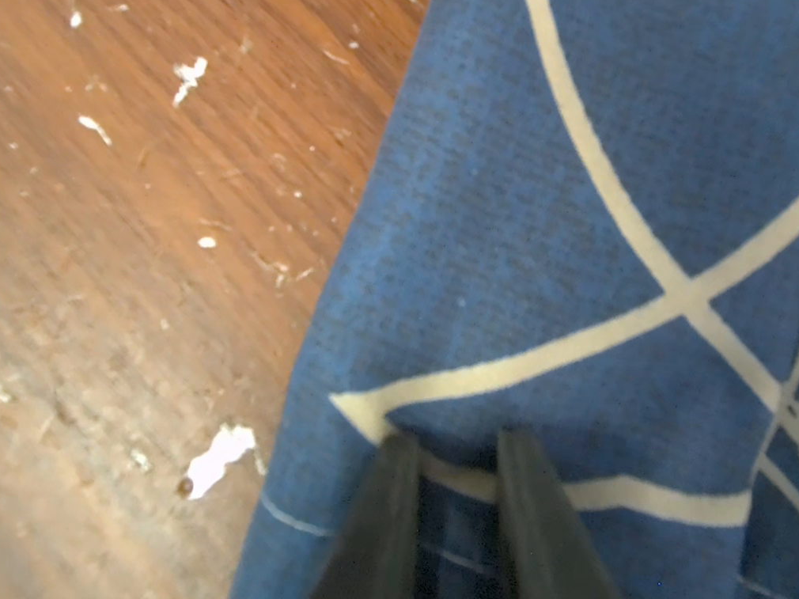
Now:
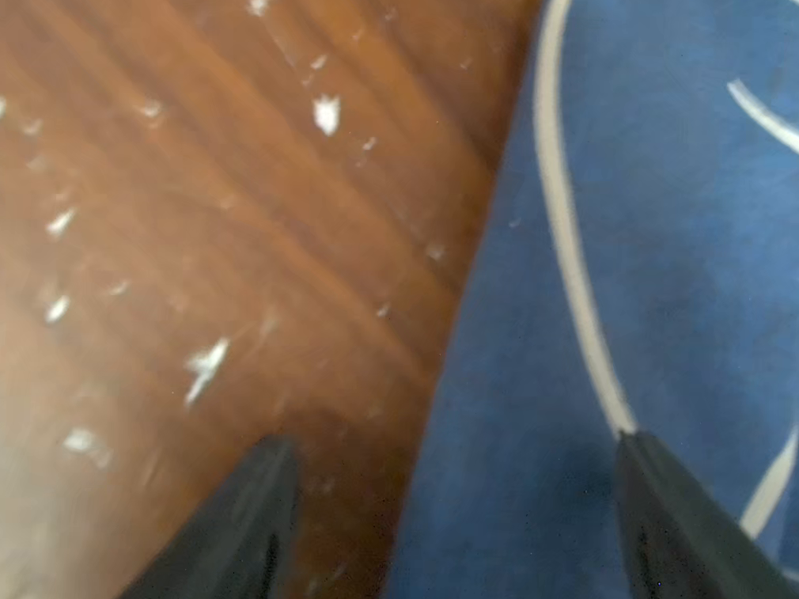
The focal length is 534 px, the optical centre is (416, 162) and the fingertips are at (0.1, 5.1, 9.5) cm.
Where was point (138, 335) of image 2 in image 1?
[137, 43]
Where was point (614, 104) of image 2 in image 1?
out of view
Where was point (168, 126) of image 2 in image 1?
out of view
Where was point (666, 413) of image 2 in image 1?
[647, 134]
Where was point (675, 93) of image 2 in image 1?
out of view
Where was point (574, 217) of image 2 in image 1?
out of view
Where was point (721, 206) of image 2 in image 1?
out of view
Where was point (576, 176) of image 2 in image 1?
out of view
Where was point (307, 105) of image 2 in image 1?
out of view
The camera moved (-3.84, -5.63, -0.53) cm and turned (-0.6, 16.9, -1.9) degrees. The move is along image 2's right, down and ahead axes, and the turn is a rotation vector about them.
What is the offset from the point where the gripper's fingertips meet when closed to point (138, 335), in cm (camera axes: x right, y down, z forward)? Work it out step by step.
Match in image 1: (137, 43)
Lens distortion: small
With the camera's turn undone = (137, 43) rotated by (0.6, -16.9, 1.9) degrees = (-104, -7)
Shift in y = -7 - 335 = -342 px
Pixels from centre = -7 - 162 = -169 px
Depth = (focal length * move down - pixels from centre * move ahead) / shift = (534 * (-5.63) - (-169) * (-0.53)) / (-342) = (-3006.42 - 89.57) / (-342) = -3095.99 / (-342) = 9.1 cm
Right of the camera ~ -4.7 cm
Down from the camera ~ 2.7 cm
From the fingertips = (right, down, depth) - fingertips = (-4.7, 2.7, 9.1) - (0.1, 5.1, 9.5) = (-4.8, -2.4, -0.4) cm
Between the fingers? no
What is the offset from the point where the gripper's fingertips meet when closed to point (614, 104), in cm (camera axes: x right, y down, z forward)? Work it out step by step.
Match in image 1: out of view, so can't triangulate
Estimated depth ~ 12.9 cm
Right of the camera = (x - centre x) * depth / focal length = (614 - 416) * 12.9 / 534 = 4.8 cm
Down from the camera = (y - centre y) * depth / focal length = (104 - 162) * 12.9 / 534 = -1.4 cm
From the fingertips = (right, down, depth) - fingertips = (4.8, -1.4, 12.9) - (0.1, 5.1, 9.5) = (4.7, -6.5, 3.4) cm
Between the fingers? no
